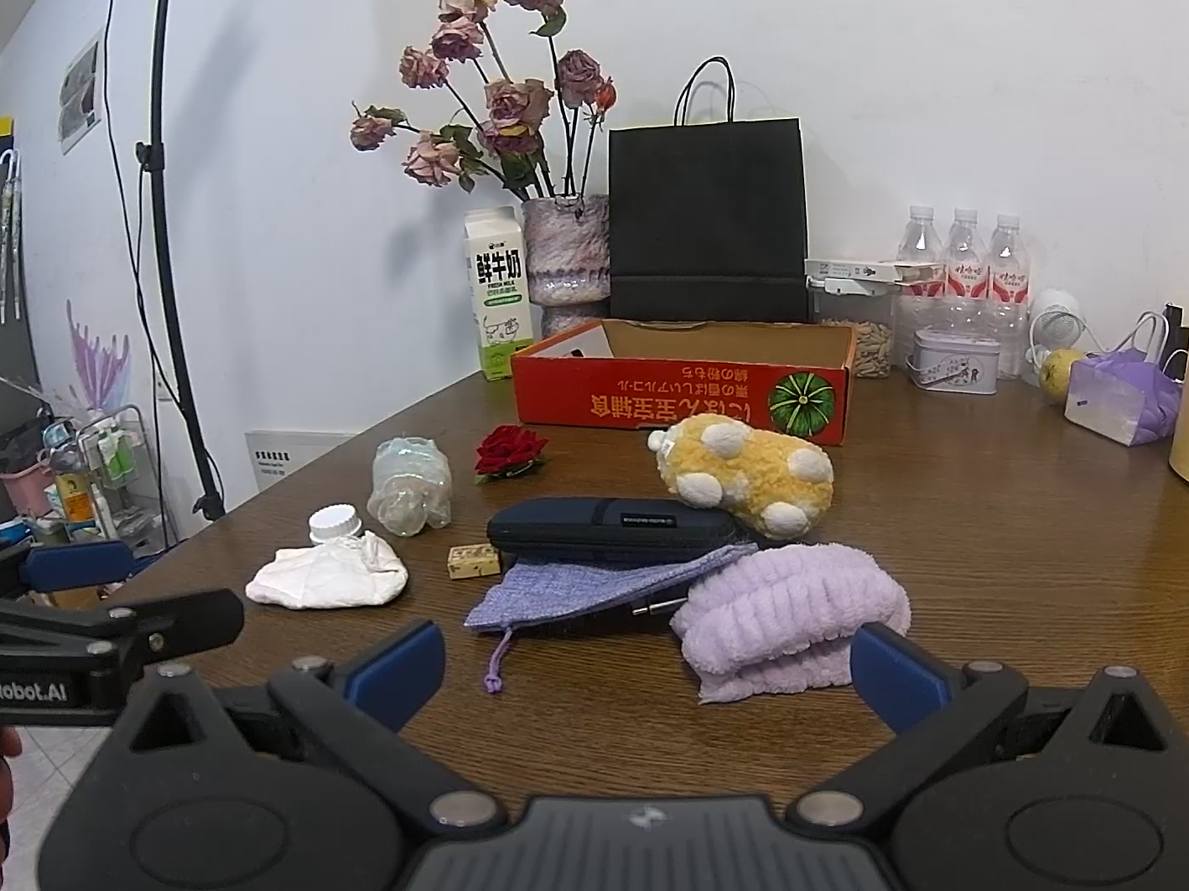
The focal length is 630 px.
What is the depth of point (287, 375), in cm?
116.1
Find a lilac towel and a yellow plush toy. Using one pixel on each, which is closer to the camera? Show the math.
Lilac towel: pixel (776, 621), depth: about 24.5 cm
Yellow plush toy: pixel (776, 481), depth: about 34.2 cm
Comparison: 24.5 < 34.2
Answer: lilac towel
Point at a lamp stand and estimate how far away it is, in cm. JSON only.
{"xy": [184, 398], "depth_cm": 76.3}
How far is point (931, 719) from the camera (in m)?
0.07
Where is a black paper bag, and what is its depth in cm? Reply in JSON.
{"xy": [706, 201], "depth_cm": 71.9}
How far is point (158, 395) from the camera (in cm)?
133.7
